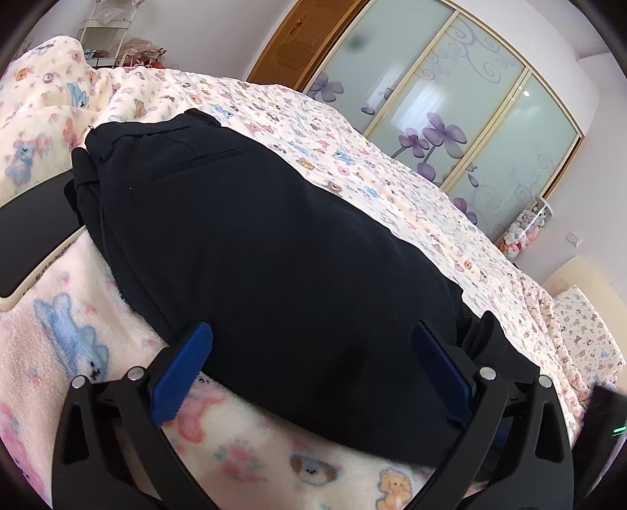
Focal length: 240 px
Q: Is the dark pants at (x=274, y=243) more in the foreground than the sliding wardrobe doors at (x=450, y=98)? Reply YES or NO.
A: YES
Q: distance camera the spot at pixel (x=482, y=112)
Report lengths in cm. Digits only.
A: 148.3
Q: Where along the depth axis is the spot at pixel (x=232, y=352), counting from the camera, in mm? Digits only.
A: 104
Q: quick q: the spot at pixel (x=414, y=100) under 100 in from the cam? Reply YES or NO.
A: YES
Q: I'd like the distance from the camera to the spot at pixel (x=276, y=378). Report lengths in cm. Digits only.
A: 10.6
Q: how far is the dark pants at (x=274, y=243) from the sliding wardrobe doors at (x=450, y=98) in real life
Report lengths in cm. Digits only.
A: 234.1
